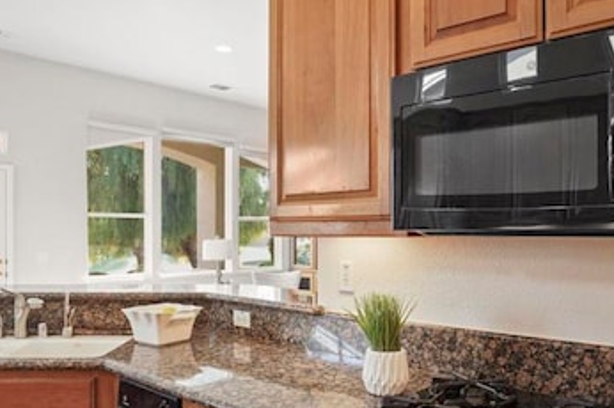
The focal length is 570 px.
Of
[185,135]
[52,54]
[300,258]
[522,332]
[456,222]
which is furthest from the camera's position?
[300,258]

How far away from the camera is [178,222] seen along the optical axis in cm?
665

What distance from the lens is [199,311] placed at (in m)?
2.54

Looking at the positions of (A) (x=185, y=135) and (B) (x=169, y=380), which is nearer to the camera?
(B) (x=169, y=380)

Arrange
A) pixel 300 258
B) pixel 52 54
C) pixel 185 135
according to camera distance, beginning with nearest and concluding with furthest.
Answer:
pixel 52 54
pixel 185 135
pixel 300 258

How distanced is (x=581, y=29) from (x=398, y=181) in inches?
21.2

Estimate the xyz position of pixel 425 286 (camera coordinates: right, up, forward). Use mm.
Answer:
(391, -272, 1832)

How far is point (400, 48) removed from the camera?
1.54 metres

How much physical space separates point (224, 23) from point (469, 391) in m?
3.70

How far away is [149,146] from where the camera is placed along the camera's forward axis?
20.9 ft

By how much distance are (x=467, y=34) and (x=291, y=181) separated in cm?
71

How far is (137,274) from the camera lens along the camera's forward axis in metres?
6.22

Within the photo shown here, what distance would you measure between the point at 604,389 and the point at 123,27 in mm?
4310

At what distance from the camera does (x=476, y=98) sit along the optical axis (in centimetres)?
131

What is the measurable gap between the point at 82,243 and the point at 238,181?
218cm

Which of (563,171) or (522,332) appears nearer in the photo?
(563,171)

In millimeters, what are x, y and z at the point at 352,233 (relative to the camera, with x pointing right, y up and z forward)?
(136, -87, 1652)

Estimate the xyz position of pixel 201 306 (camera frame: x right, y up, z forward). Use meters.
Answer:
(-0.48, -0.48, 2.67)

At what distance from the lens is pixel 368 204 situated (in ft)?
5.21

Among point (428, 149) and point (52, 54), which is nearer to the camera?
point (428, 149)

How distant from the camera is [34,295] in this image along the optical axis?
2.70 metres

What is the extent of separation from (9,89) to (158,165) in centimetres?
159

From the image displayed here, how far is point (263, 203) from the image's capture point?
24.5 feet
